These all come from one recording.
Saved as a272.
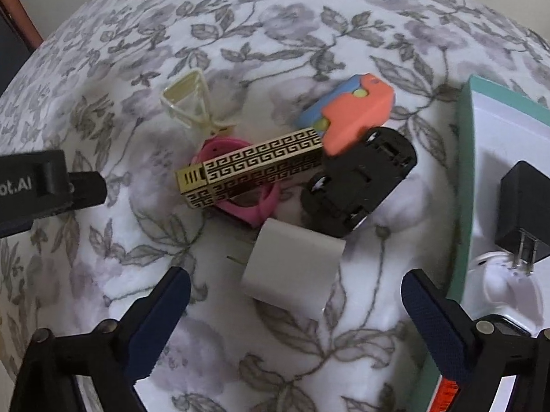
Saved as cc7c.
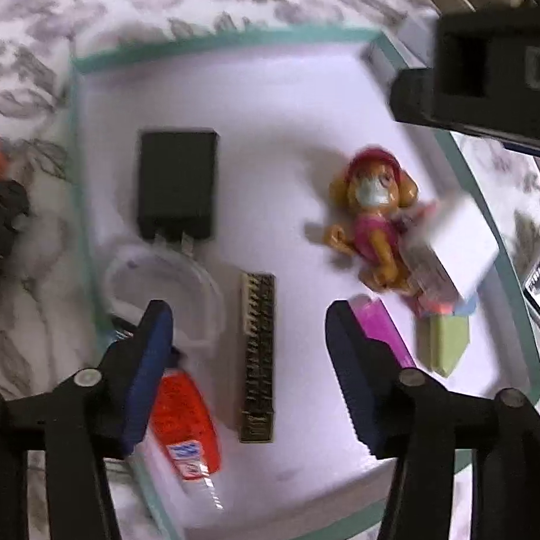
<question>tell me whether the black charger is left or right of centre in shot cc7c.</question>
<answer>left</answer>
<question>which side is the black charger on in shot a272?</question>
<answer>right</answer>
